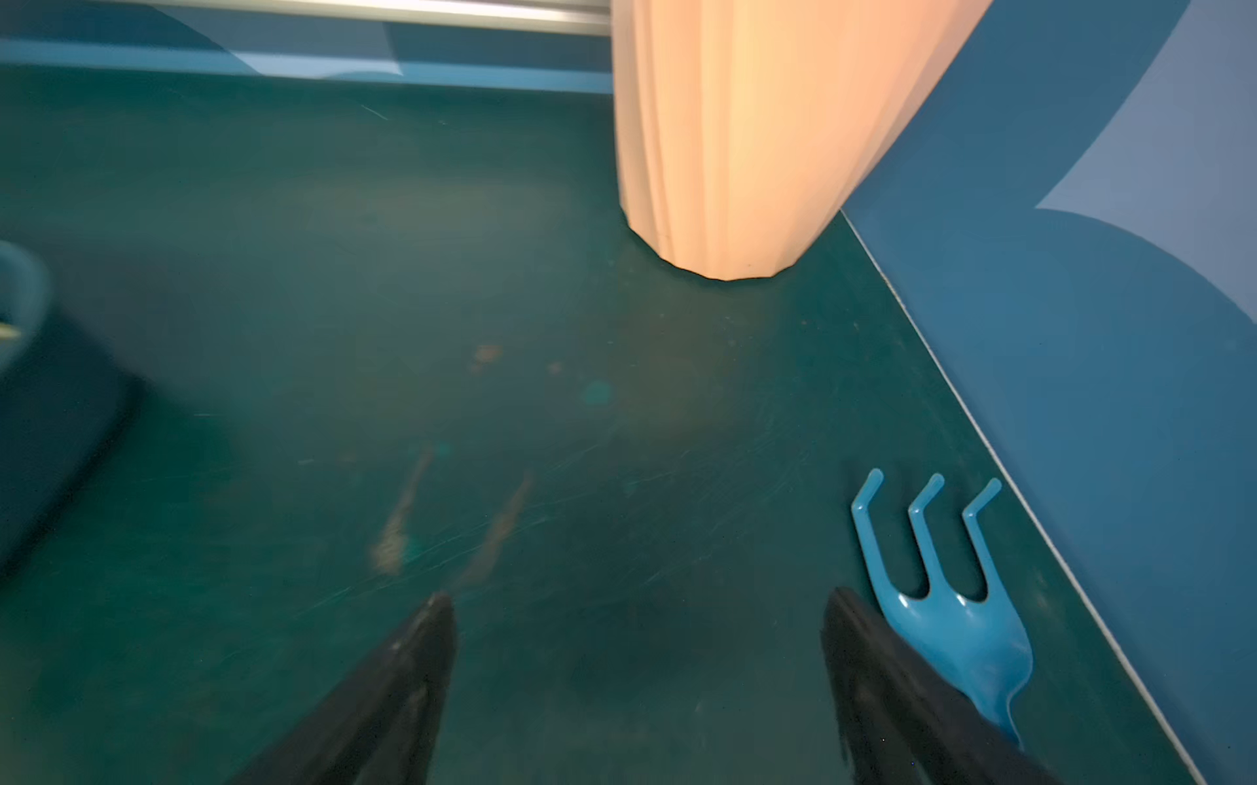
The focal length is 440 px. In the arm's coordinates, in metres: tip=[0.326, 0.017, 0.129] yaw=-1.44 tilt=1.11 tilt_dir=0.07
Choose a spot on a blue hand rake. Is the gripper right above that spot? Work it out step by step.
Blue hand rake: pixel (953, 612)
Where the gripper would land: (602, 680)
Error right in the image: about 0.174 m
Error up in the image: about 0.031 m
Image right, in the arm's axes = (cos(yaw), sin(yaw)) = (cos(-1.44), sin(-1.44)) = (0.130, -0.991)
Image up, in the arm's axes = (-sin(yaw), cos(yaw)) = (0.991, 0.130)
Move = error right * image right + error up * image up = 0.174 * (0.130, -0.991) + 0.031 * (0.991, 0.130) = (0.053, -0.168) m
New position = tip + move = (0.326, 0.017) + (0.053, -0.168) = (0.379, -0.151) m
Distance to move = sqrt(0.053^2 + (-0.168)^2) = 0.176 m
Lined up (within 0.02 m)? 0.176 >= 0.02, so no
